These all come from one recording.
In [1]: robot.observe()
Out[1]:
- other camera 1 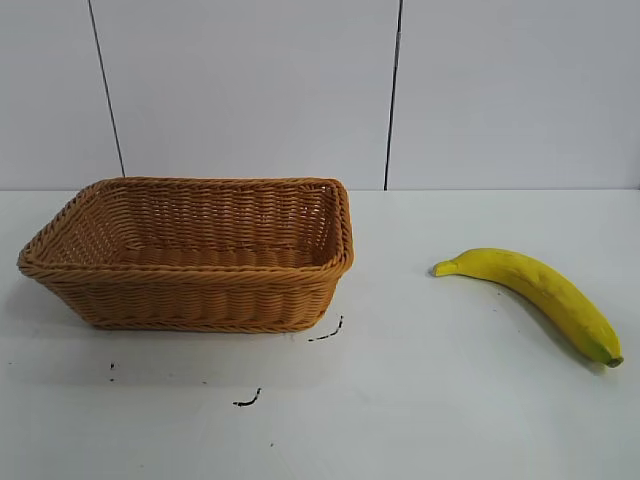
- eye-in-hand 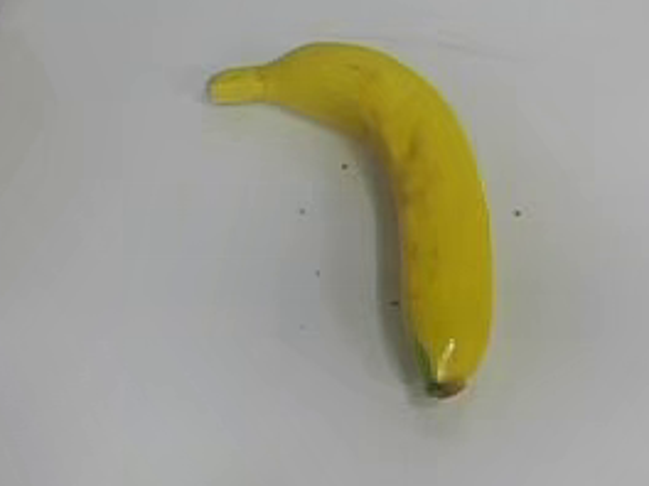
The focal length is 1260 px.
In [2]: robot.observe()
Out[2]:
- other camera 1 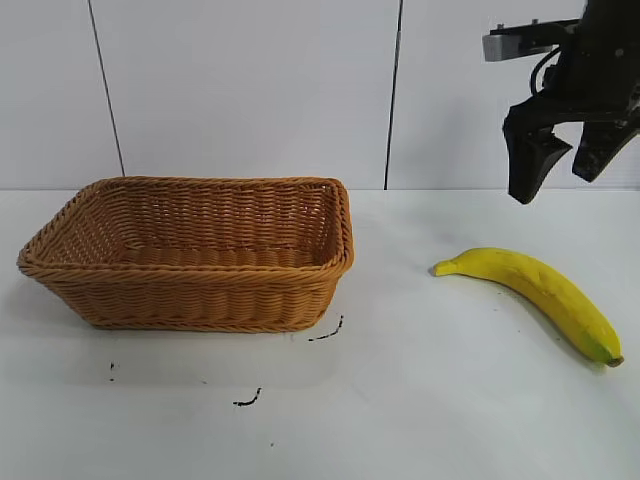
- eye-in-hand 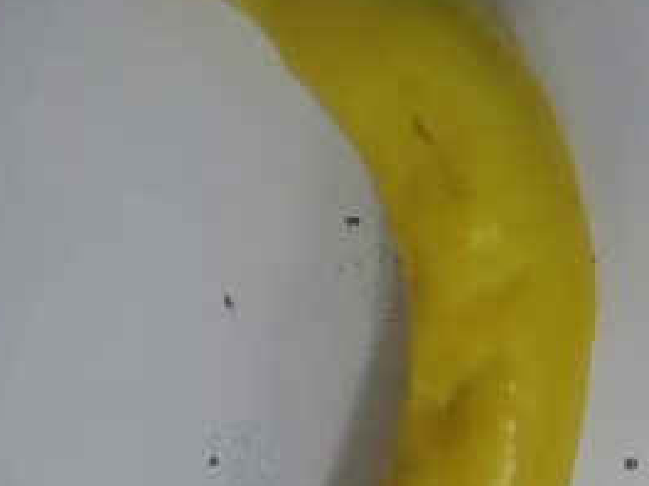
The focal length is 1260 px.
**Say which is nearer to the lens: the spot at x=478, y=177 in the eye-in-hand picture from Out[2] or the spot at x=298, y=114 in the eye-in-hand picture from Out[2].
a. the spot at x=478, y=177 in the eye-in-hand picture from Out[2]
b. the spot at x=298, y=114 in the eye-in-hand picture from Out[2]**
a

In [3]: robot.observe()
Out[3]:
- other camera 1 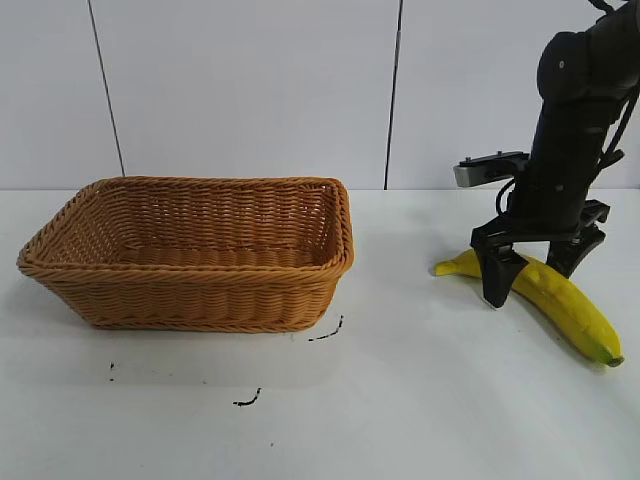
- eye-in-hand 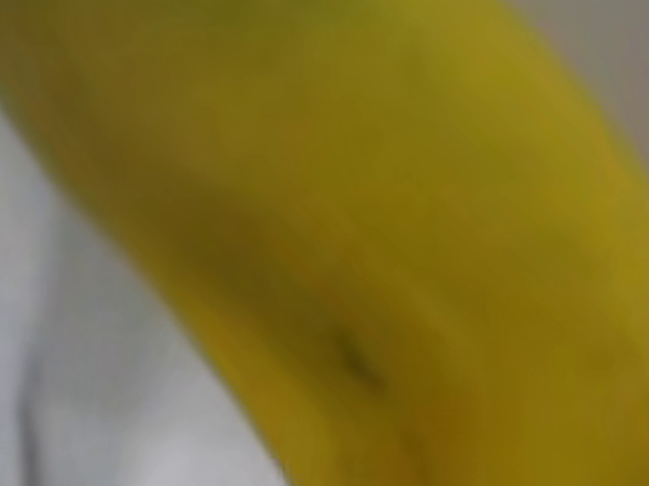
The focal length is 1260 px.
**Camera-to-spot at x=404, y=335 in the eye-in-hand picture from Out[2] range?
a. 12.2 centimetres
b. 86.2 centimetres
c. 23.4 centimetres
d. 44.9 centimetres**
c

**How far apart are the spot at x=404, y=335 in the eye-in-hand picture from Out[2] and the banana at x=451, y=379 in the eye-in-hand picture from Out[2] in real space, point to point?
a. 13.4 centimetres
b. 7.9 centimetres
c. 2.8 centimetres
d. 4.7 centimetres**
c

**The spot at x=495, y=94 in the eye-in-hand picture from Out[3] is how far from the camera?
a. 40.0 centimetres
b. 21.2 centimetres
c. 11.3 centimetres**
c

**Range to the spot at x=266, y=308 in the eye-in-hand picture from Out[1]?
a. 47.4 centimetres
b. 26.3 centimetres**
a

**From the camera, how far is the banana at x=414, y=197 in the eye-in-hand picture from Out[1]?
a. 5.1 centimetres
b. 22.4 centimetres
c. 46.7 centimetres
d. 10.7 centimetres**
c

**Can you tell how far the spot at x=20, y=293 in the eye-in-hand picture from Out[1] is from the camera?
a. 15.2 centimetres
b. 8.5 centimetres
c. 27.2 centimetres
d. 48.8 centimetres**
d

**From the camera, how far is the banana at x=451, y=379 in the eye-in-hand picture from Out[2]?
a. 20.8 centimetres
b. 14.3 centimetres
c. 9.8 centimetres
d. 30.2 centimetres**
a

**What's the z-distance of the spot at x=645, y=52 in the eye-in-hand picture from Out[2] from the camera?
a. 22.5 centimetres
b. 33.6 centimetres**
a

